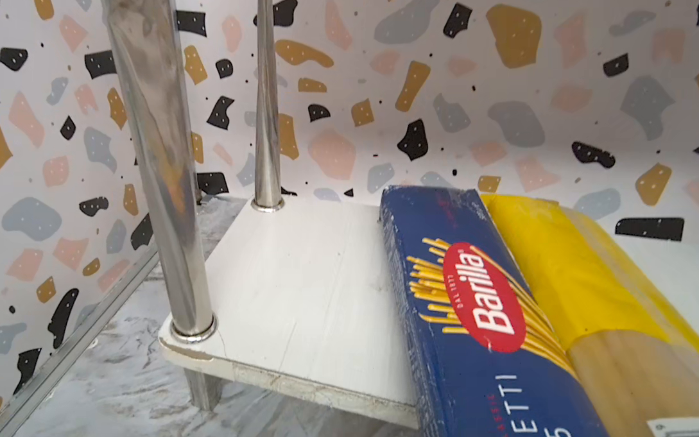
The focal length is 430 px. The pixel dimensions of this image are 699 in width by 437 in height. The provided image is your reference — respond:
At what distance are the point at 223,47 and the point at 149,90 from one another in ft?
1.100

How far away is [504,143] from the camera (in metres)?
0.506

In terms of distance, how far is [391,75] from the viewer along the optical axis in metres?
0.483

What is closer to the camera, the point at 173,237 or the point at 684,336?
the point at 173,237

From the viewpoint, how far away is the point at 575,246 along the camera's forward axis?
30.7 cm

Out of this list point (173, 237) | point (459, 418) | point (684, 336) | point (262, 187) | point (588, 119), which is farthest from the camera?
point (588, 119)

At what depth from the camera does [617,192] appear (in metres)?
0.516

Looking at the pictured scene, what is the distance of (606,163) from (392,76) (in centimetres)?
22.6

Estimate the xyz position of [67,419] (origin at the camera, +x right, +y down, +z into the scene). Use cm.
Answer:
(-19.6, 13.2, 26.3)

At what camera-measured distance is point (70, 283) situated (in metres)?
0.380

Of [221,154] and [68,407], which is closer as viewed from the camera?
[68,407]

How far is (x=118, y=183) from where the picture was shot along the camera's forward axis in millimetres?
442

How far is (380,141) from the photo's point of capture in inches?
20.40

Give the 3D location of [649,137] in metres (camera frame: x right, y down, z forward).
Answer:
(0.274, -0.072, 0.489)

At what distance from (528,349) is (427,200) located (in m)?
0.141

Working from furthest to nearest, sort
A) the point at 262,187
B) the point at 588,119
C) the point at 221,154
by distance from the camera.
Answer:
the point at 221,154 → the point at 588,119 → the point at 262,187

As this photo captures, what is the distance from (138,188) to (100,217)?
2.82 inches

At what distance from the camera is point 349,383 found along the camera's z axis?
240 mm

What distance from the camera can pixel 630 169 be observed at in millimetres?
505

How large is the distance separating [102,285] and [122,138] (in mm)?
155

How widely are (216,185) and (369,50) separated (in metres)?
0.255

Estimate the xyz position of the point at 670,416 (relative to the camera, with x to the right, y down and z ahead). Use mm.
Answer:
(120, 72, 199)

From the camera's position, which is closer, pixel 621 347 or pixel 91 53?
pixel 621 347
